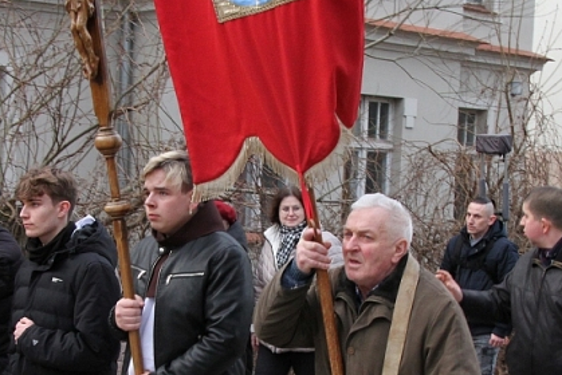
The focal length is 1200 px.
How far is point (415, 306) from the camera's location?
3.95 meters

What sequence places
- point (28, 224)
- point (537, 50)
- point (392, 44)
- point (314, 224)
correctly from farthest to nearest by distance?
1. point (537, 50)
2. point (392, 44)
3. point (28, 224)
4. point (314, 224)

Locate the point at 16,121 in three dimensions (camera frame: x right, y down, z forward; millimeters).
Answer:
(-2059, -515, 9345)

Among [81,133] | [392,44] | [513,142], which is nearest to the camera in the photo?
[81,133]

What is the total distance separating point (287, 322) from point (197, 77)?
96cm

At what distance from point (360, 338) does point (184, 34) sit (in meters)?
1.28

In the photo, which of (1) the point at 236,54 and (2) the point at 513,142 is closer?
(1) the point at 236,54

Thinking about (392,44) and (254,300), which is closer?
(254,300)

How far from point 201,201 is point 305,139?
1.53ft

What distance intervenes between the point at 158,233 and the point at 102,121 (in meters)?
0.47

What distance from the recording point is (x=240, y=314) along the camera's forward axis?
4388 mm

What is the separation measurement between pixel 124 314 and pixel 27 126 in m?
5.28

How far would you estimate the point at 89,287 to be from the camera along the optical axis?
474 cm

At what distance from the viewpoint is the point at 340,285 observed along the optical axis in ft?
13.8

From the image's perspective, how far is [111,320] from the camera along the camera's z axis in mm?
4695

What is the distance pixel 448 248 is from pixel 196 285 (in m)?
4.55

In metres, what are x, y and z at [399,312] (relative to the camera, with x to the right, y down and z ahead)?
(0.39, 0.41, 3.94)

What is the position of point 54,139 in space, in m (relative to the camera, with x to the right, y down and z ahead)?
(-1.78, -0.37, 9.43)

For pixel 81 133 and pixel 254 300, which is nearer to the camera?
pixel 254 300

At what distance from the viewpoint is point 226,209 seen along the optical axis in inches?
247

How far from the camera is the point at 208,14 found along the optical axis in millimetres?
4343

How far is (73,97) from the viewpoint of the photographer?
31.6 ft

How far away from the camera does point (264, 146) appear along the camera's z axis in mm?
4256
